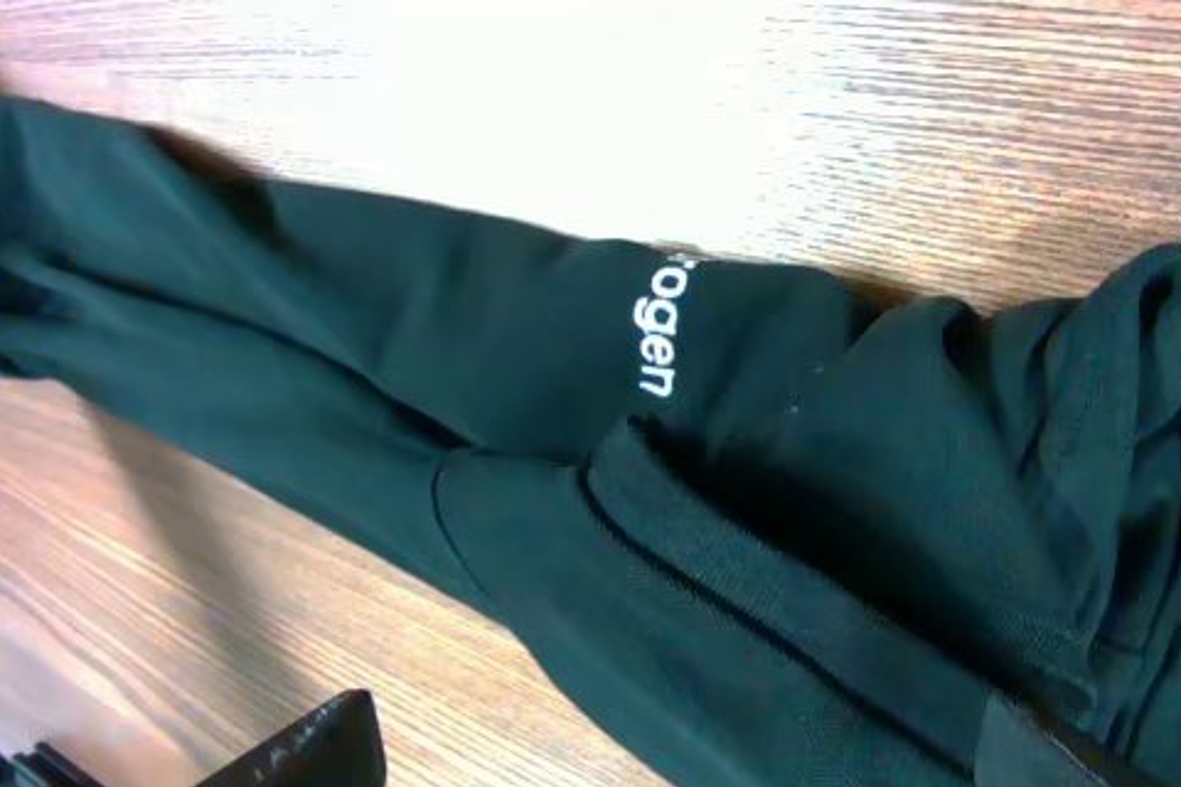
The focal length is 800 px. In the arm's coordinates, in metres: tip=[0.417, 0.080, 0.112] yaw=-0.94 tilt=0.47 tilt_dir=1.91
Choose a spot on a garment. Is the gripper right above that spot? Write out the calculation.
Garment: pixel (818, 517)
Going straight down, the gripper lands at: (866, 515)
Offset right in the image ≈ -0.011 m
Offset up in the image ≈ -0.003 m
Image right, in the arm's axes = (cos(yaw), sin(yaw)) = (cos(-0.94), sin(-0.94)) = (0.590, -0.808)
Image up, in the arm's axes = (-sin(yaw), cos(yaw)) = (0.808, 0.590)
Move = offset right * image right + offset up * image up = -0.011 * (0.590, -0.808) + (-0.003) * (0.808, 0.590) = (-0.009, 0.007) m
New position = tip + move = (0.417, 0.080) + (-0.009, 0.007) = (0.408, 0.087) m
Distance to move = sqrt((-0.009)^2 + 0.007^2) = 0.011 m
Lined up (within 0.02 m)? 0.011 < 0.02, so yes
